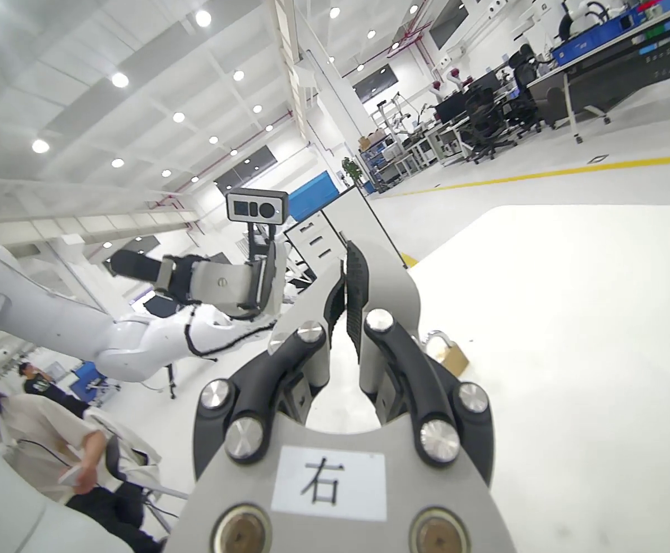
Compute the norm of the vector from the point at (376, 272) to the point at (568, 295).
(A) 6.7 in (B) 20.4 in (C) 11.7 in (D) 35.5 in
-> (C) 11.7 in
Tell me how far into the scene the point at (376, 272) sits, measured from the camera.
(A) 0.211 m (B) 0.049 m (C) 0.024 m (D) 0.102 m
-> (D) 0.102 m
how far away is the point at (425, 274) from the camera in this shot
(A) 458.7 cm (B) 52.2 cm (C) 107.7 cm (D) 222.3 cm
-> (B) 52.2 cm
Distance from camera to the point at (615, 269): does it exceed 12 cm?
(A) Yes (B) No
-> (A) Yes
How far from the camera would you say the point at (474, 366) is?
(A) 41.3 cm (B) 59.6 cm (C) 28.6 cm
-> (C) 28.6 cm
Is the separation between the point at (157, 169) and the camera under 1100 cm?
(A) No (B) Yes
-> (B) Yes
